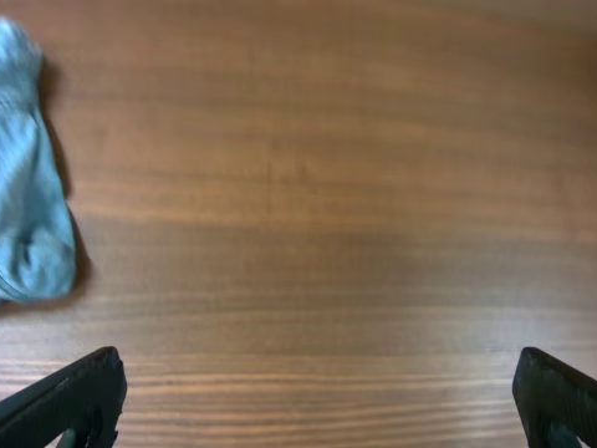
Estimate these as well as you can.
how far in front of the tool tip is the jeans at (0,248), along the approach
A rough figure will do. around 17 cm
Which way is the jeans at (0,248) from the fingertips, left or right, and how far? A rough figure will do. 22 cm to the left
